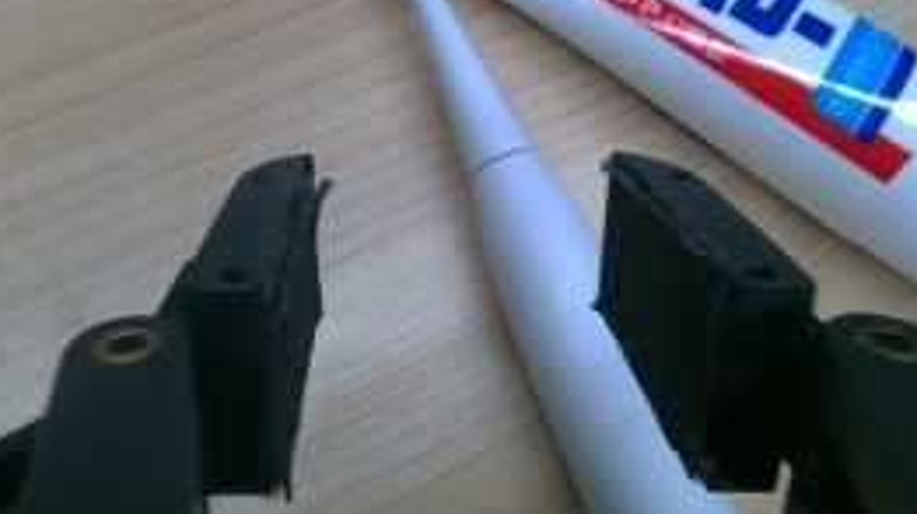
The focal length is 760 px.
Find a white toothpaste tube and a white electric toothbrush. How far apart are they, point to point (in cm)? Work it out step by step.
White toothpaste tube: at (761, 43), depth ≈ 16.2 cm
White electric toothbrush: at (519, 239), depth ≈ 15.4 cm
Offset in the image plane ≈ 6.7 cm
Depth offset = 16.2 - 15.4 = 0.8 cm
Straight-line distance = √(offset in the image plane² + depth offset²) = √(6.7² + 0.8²) = 6.7 cm
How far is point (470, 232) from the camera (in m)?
0.174
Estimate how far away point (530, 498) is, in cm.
15.1
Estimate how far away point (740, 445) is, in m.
0.076
